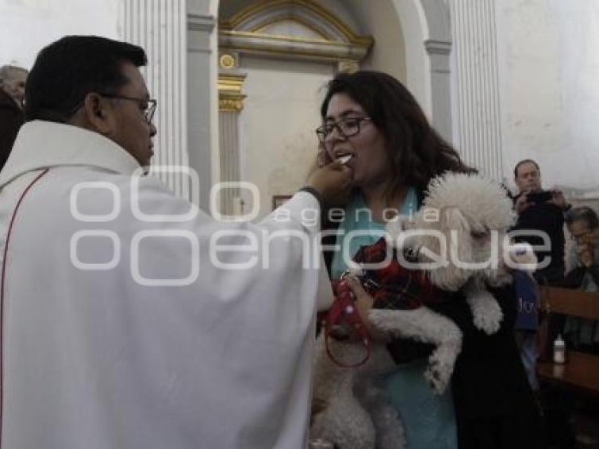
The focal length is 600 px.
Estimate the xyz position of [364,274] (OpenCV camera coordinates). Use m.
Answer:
(0.16, 0.13, 1.50)

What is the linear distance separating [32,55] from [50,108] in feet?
12.3

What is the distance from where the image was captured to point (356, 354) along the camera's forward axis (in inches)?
58.1

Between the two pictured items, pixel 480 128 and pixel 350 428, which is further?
pixel 480 128

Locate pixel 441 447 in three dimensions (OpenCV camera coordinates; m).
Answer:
(0.34, 0.53, 1.44)

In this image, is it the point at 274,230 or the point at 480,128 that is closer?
the point at 274,230

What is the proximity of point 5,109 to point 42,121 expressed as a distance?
1658 mm

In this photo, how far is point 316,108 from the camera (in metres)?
6.99

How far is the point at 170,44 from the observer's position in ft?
16.2

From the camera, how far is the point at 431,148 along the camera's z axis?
5.49 ft

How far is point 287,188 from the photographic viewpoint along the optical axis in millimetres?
6855

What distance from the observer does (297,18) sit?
22.9 ft

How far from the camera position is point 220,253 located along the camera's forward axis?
123 cm

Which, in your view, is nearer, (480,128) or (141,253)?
(141,253)

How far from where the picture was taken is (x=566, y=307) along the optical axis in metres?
4.11

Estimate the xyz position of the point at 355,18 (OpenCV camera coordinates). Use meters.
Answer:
(0.67, -2.47, 7.19)

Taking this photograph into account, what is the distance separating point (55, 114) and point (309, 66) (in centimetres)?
595

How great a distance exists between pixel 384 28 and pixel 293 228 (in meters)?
5.89

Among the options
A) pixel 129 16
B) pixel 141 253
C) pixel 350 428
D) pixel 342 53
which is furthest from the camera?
pixel 342 53

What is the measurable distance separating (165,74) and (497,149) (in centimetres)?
348

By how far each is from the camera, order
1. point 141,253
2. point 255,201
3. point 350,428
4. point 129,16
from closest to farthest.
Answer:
point 141,253, point 350,428, point 129,16, point 255,201

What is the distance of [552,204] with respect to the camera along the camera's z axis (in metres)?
5.14

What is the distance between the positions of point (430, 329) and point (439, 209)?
284 millimetres
